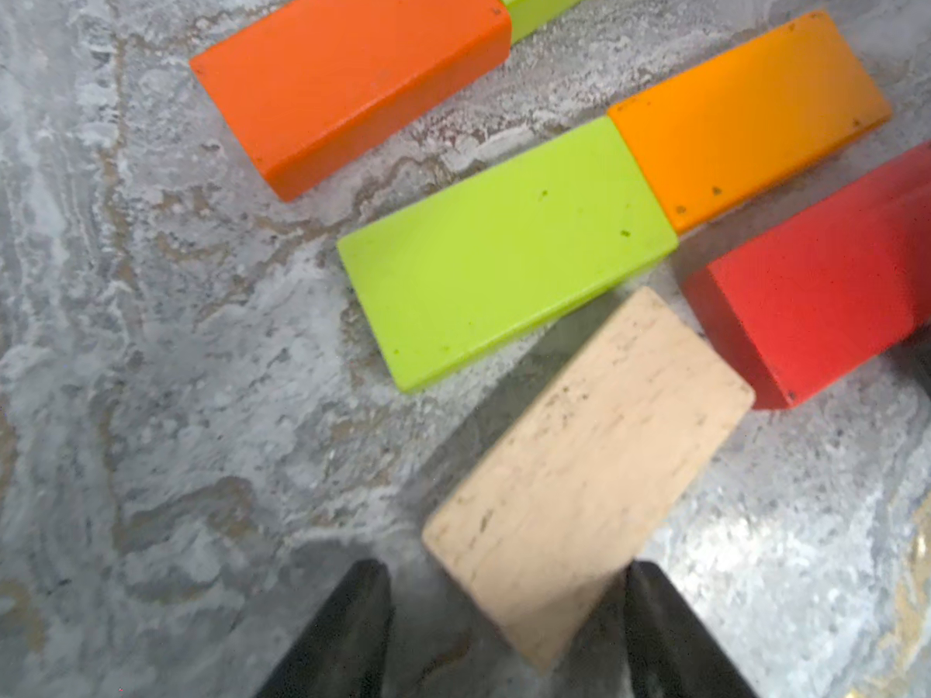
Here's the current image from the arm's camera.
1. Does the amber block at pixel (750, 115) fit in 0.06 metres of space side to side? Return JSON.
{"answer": true}
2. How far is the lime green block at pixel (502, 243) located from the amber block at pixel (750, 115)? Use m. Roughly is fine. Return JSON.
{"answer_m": 0.05}
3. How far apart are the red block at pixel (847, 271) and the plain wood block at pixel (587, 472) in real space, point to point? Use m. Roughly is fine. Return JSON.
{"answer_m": 0.06}
